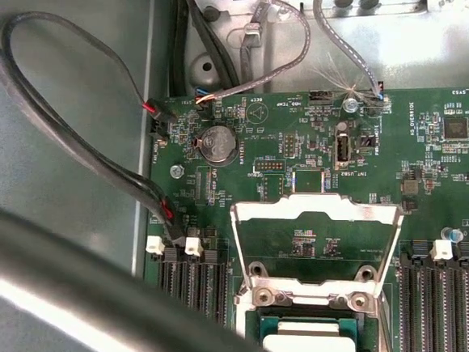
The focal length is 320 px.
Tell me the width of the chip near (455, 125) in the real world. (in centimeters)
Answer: 1.1 centimeters
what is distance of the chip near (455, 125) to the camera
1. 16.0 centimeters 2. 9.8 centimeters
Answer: 1
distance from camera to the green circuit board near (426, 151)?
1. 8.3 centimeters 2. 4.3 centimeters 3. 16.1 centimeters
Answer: 3
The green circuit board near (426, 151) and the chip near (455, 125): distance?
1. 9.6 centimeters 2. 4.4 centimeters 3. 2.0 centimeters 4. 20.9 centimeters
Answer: 3
